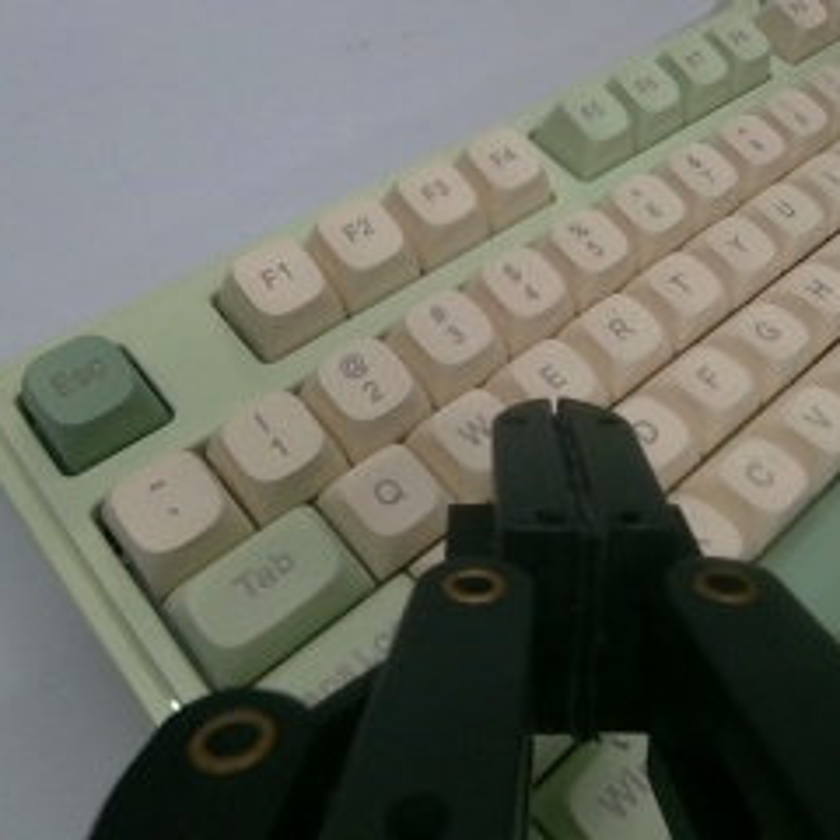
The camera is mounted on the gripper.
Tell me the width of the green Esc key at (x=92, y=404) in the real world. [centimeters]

1.9 cm

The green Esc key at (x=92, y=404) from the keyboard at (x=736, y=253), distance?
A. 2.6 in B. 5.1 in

B

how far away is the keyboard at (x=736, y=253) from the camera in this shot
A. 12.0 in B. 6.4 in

B

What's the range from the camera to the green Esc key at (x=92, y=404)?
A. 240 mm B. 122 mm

B

